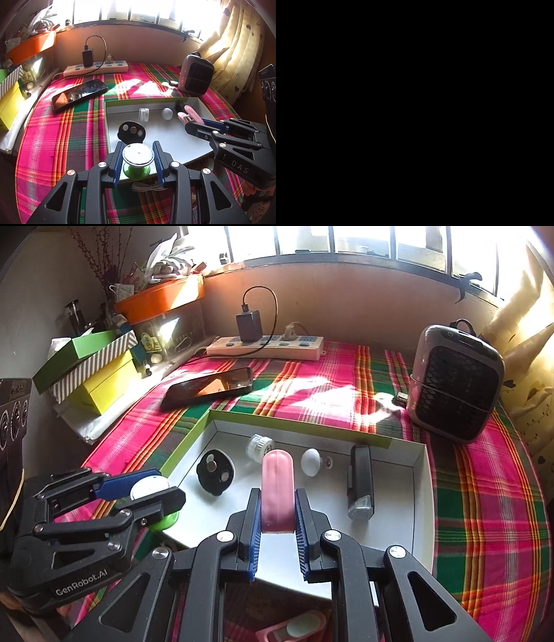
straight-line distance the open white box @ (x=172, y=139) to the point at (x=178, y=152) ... 0.029 meters.
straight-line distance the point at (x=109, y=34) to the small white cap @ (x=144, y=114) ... 0.451 meters.
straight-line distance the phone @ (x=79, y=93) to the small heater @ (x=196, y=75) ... 0.344 meters.
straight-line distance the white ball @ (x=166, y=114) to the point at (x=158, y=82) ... 0.185 meters.
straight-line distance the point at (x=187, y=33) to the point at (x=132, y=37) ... 0.313 meters.
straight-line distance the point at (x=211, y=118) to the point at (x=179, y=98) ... 0.097 meters.
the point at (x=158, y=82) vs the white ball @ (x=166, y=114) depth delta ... 0.142 meters.
